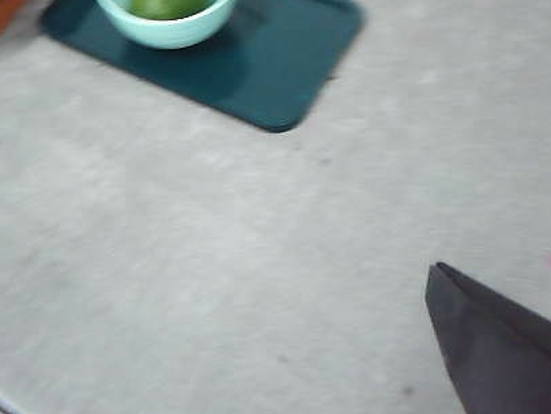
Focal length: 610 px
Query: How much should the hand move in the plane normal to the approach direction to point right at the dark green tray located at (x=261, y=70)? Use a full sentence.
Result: The alignment correction needed for the dark green tray located at (x=261, y=70) in the gripper frame is 5.1cm to the right and 6.3cm down.
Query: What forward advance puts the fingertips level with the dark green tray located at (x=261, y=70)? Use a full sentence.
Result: Measured along the approach axis, the fingertips are short of the dark green tray located at (x=261, y=70) by 40.0cm.
